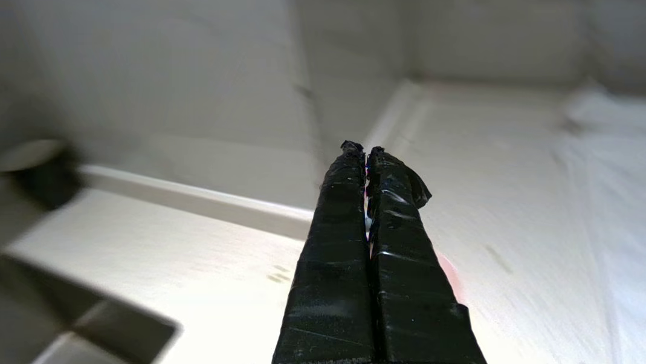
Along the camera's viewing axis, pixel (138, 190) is fifty-eight centimetres out.
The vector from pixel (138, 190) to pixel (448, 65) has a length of fifty-five centimetres.
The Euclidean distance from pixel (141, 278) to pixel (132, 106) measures twenty-one centimetres.
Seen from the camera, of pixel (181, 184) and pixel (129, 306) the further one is pixel (181, 184).
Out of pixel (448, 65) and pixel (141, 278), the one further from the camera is pixel (448, 65).
